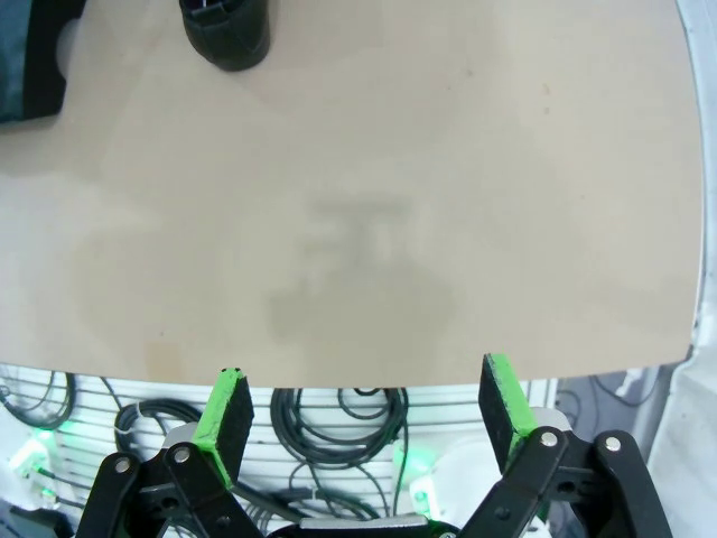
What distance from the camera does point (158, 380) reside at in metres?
0.38

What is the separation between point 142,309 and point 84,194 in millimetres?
137

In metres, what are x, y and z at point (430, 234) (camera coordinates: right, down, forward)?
(0.063, -0.041, 0.354)

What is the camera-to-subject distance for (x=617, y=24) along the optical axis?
316 millimetres

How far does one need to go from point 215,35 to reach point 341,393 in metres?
0.43

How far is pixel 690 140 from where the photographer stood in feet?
1.10

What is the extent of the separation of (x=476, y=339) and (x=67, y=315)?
42.9 centimetres

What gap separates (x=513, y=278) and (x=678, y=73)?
337mm

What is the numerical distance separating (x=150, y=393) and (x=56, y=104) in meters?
0.41

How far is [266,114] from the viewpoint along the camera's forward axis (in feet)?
1.10

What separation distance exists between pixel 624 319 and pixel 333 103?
14.33 inches

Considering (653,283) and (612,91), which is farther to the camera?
(653,283)

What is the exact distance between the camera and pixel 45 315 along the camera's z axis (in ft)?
1.20

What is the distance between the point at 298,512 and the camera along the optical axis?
0.54 m

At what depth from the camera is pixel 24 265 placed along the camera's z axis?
0.35 m

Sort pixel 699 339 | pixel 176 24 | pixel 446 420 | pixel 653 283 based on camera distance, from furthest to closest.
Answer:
pixel 699 339 > pixel 446 420 > pixel 653 283 > pixel 176 24

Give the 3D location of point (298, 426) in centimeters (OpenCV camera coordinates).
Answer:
(-8.3, 19.8, 53.2)

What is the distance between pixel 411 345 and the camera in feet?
1.21

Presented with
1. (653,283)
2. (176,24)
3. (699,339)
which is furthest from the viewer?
(699,339)

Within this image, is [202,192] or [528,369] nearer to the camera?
[202,192]

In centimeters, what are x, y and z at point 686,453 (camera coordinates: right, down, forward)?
(127.9, 67.1, 111.0)

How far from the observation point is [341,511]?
0.55 m
